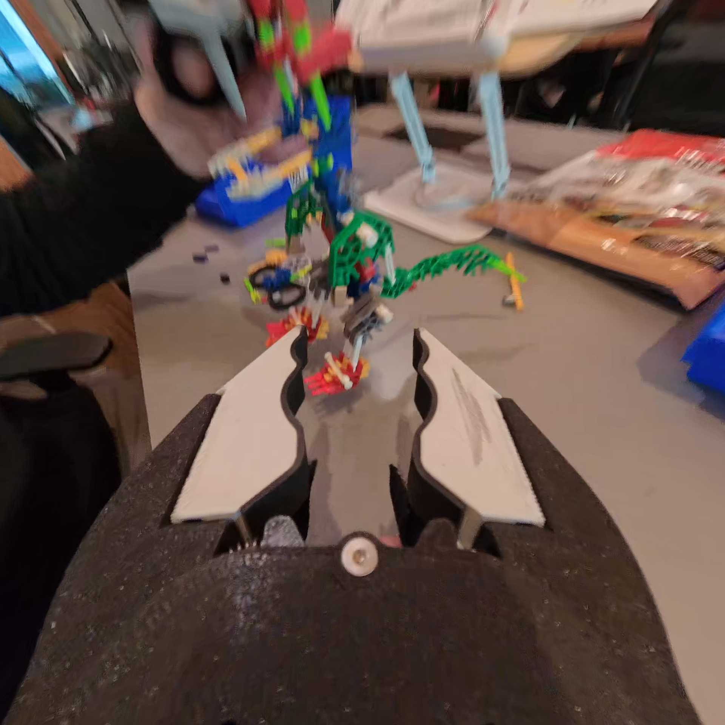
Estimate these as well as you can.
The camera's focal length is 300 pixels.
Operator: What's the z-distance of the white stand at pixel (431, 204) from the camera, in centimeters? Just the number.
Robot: 42.6
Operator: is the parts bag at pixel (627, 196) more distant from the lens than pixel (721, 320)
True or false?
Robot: true
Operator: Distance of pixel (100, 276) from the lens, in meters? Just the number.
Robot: 0.329
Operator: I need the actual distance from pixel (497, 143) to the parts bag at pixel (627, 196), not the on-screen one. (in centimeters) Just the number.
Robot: 16.4
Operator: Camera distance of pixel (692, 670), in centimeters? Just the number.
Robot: 13.0
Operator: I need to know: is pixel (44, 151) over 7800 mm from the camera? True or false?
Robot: false
